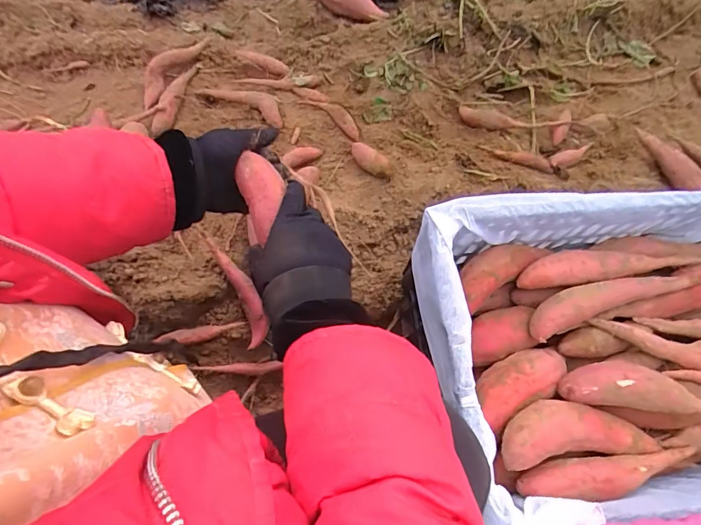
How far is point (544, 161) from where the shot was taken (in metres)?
0.73

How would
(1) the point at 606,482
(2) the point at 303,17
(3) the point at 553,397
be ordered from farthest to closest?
(2) the point at 303,17 → (3) the point at 553,397 → (1) the point at 606,482

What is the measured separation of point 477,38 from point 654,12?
45.1 centimetres

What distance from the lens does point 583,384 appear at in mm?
466

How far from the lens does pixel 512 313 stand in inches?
21.06

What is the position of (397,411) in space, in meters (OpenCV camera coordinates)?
(0.029, 0.092, 0.252)

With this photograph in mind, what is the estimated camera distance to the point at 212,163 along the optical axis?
1.297ft

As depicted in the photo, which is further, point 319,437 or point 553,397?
point 553,397

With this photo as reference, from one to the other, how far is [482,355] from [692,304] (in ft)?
0.94

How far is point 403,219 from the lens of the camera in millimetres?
697

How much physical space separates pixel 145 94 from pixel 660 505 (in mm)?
976

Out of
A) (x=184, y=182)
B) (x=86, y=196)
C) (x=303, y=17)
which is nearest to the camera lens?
(x=86, y=196)

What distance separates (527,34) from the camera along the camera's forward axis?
0.82 meters

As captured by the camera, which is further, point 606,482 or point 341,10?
point 341,10

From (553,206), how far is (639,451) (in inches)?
11.46

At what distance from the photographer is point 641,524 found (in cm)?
36.5

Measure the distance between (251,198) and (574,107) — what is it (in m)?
0.74

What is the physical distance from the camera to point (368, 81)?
2.806ft

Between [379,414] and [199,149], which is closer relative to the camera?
[379,414]

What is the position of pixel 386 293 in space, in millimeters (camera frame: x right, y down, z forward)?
(60, 52, 686)

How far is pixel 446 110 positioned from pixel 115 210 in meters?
0.67

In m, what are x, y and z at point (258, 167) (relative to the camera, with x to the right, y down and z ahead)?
(-0.093, -0.096, 0.410)

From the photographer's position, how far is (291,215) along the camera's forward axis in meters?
0.38
